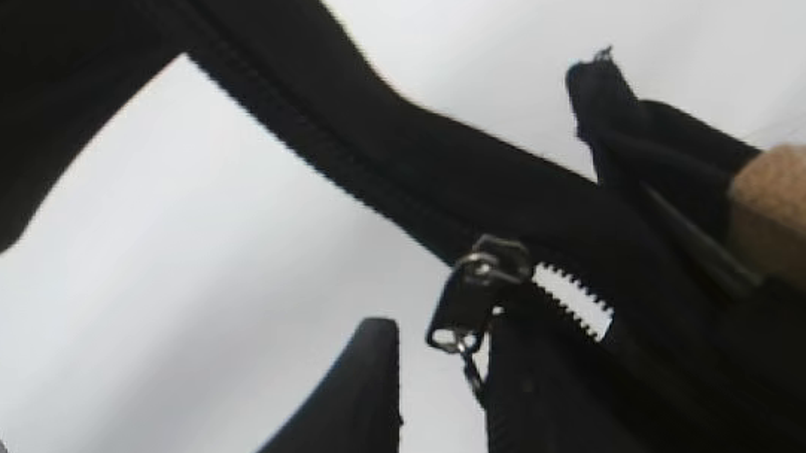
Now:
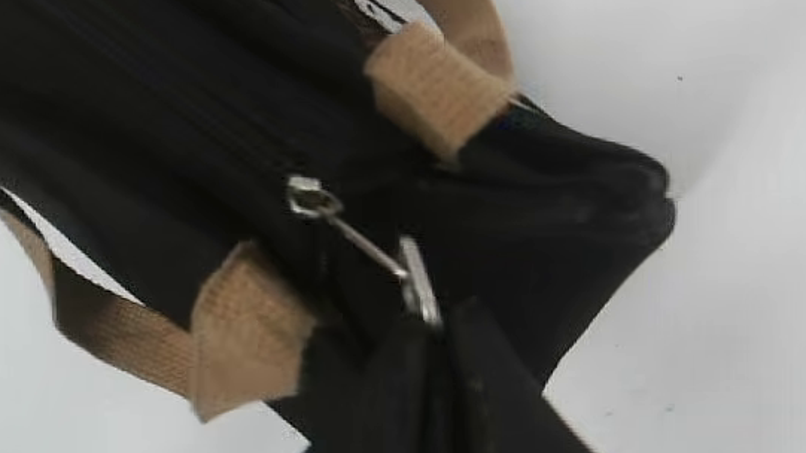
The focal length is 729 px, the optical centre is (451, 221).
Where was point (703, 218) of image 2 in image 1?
out of view
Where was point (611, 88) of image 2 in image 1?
out of view
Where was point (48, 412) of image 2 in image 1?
out of view
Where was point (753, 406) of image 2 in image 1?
out of view
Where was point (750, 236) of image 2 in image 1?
out of view
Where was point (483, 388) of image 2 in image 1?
on the gripper
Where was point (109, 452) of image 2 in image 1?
out of view
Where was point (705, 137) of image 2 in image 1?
out of view
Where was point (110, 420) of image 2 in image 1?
out of view
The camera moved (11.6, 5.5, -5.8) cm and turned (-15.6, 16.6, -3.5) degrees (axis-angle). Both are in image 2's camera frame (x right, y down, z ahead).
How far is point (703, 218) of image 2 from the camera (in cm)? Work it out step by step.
Match in image 1: out of view, so can't triangulate
Depth by eye ≈ 31.0 cm
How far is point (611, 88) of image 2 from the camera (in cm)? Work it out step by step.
Match in image 1: out of view, so can't triangulate
Depth by eye ≈ 31.7 cm
